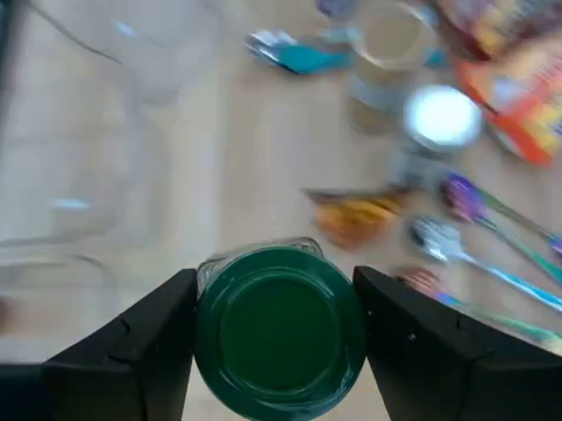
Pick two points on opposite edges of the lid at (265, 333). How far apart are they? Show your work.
True span ≈ 4.2 cm
Edge pixels: (196, 333), (364, 333)
Span in the image = 364 − 196 = 168 px
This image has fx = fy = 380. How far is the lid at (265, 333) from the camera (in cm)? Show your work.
Distance = focal length × true span / span in the image = 380 × 4.2 / 168 = 9.5 cm
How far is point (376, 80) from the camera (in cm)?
31.2
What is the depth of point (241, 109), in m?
0.436
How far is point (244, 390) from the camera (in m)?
0.091
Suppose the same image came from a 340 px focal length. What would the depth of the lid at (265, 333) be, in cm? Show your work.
Distance = focal length × true span / span in the image = 340 × 4.2 / 168 = 8.5 cm
